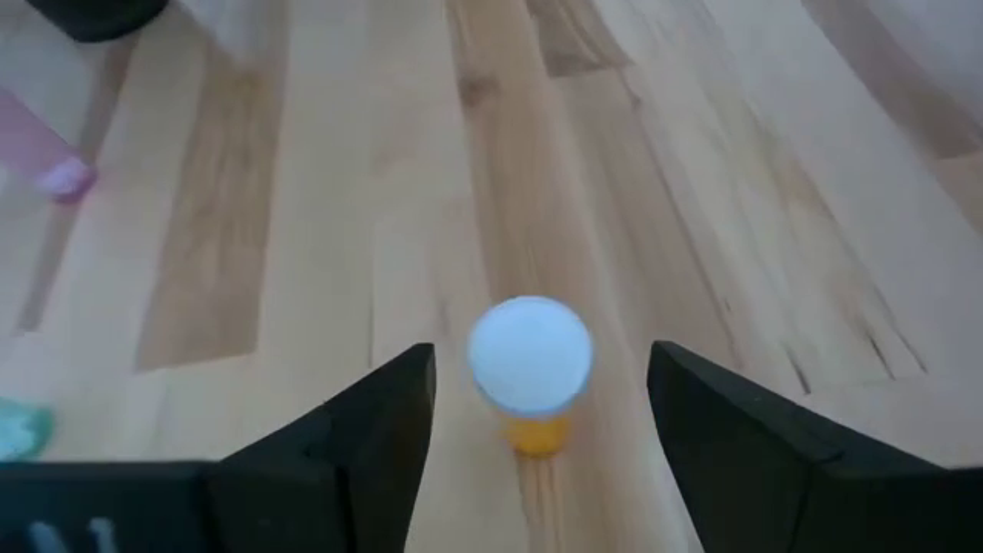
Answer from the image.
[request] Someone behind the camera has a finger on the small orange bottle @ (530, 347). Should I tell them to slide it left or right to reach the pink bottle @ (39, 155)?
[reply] left
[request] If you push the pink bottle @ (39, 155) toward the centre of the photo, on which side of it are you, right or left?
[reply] left
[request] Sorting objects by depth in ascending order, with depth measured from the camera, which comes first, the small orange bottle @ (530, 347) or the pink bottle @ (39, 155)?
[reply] the small orange bottle
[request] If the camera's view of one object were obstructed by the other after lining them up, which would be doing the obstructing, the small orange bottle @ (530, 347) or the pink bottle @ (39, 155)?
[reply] the small orange bottle
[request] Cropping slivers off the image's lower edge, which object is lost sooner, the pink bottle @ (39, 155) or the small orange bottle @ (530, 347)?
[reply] the small orange bottle
